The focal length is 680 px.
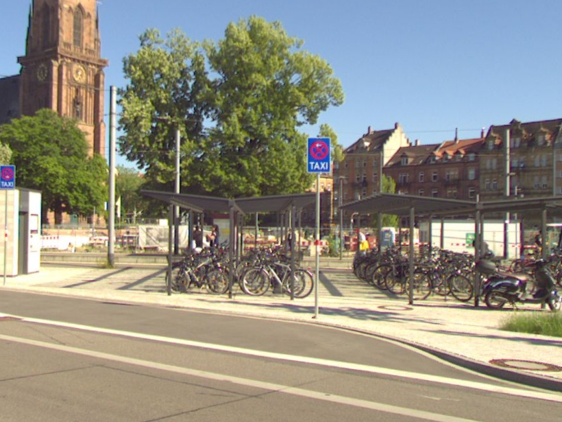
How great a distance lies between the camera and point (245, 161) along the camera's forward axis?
60193mm

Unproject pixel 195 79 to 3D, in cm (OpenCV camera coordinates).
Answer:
(-862, -1275, 6783)

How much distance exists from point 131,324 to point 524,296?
9.10 meters

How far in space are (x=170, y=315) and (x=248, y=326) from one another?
200 centimetres

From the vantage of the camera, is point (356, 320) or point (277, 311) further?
point (277, 311)

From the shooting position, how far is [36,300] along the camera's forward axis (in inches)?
581

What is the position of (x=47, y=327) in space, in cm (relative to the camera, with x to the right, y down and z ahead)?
(-385, 188, 1088)

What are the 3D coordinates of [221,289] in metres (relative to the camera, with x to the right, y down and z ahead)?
(-1.52, 1.92, 17.16)

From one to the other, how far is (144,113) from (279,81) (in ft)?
40.8

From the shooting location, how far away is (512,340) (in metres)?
10.9

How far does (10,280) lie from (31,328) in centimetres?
1118

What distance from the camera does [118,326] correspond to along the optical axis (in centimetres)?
1118

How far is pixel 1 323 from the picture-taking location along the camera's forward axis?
36.4 ft

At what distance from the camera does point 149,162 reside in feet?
201

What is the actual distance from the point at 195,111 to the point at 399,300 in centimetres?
5040

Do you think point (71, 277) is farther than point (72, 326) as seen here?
Yes

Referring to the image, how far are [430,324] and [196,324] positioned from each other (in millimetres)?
4251

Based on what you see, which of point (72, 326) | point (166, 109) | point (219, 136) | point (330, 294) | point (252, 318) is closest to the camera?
point (72, 326)

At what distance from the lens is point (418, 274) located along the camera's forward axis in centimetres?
1758

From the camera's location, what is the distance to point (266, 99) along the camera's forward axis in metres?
61.3

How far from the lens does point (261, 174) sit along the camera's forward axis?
5715cm

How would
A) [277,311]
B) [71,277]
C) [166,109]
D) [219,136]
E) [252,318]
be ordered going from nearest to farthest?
[252,318]
[277,311]
[71,277]
[219,136]
[166,109]

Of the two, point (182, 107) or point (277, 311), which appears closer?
point (277, 311)
